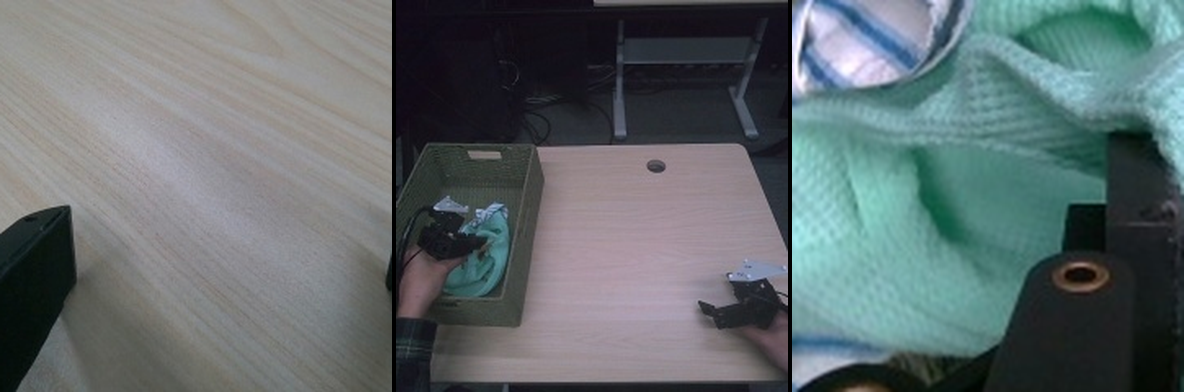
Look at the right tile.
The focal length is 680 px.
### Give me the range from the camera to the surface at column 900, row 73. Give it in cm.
16.3 centimeters

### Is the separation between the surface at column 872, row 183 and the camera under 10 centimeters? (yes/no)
no

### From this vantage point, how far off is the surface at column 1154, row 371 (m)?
0.080 meters

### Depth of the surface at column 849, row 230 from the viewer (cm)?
16.1 centimeters

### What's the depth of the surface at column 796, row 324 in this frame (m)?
0.163 meters

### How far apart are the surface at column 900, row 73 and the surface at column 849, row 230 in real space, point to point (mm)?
37 millimeters

